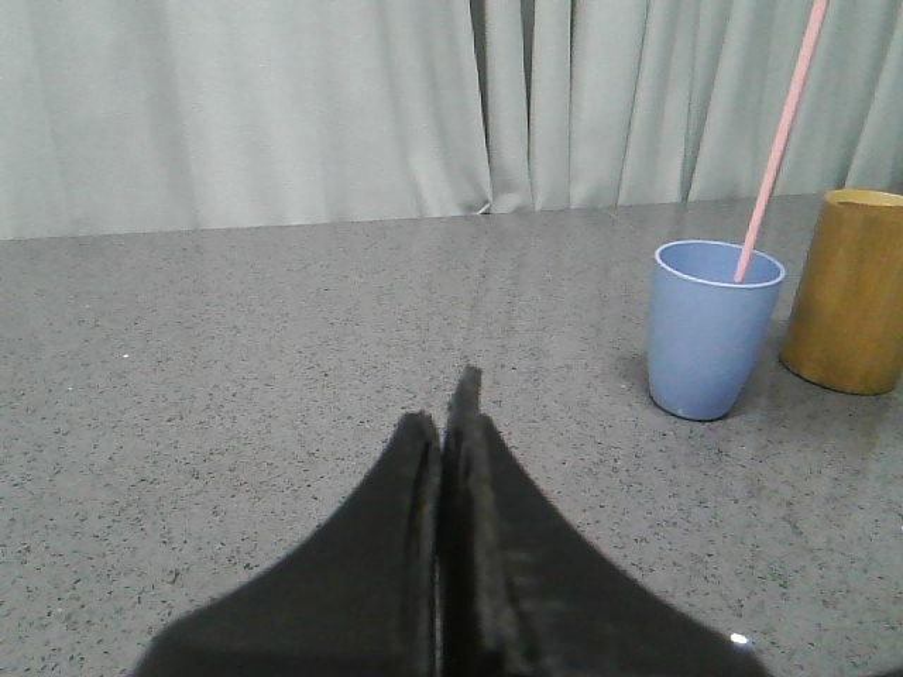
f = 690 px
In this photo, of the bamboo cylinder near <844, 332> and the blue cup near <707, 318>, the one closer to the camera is the blue cup.
